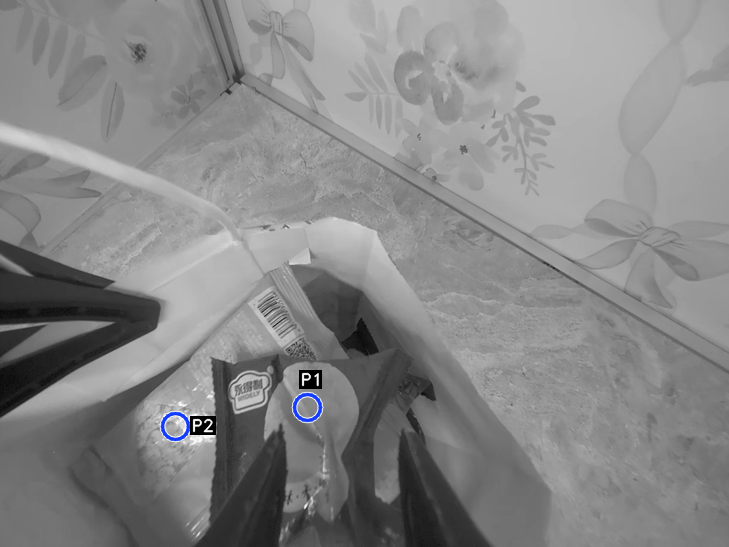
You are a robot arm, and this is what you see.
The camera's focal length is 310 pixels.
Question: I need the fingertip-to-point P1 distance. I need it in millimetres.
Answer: My estimate: 41 mm.

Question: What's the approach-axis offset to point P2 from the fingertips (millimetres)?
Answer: 48 mm from the fingertips.

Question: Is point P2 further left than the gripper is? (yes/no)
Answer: Yes

